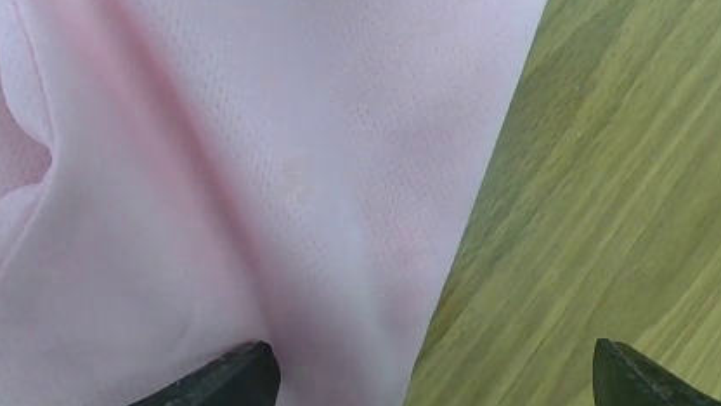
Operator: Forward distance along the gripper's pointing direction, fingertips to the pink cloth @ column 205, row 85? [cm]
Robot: approximately 2.5cm
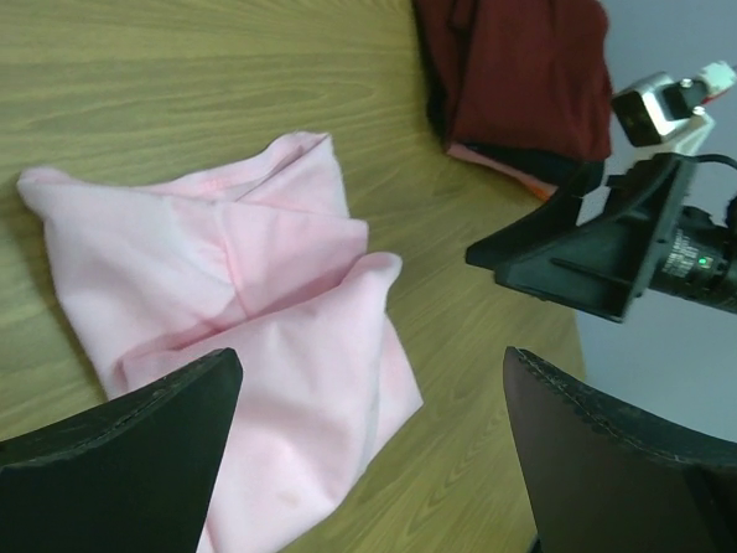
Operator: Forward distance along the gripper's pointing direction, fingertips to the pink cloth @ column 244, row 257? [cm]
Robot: approximately 13.4cm
